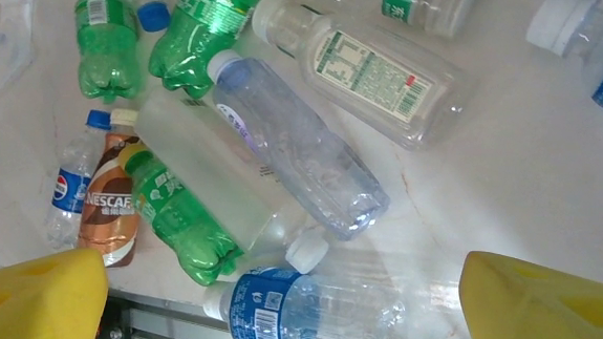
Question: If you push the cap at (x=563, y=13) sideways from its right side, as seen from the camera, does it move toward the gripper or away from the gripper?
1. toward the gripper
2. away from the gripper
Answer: 1

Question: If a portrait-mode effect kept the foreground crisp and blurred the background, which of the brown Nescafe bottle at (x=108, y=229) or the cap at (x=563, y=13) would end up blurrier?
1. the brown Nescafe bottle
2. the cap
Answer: 1

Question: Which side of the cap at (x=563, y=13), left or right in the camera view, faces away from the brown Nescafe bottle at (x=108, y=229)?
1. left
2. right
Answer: 2

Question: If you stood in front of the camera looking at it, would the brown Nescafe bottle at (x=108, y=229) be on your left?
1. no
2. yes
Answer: 1

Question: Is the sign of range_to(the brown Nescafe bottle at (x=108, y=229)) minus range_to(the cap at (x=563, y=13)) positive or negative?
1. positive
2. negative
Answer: 1

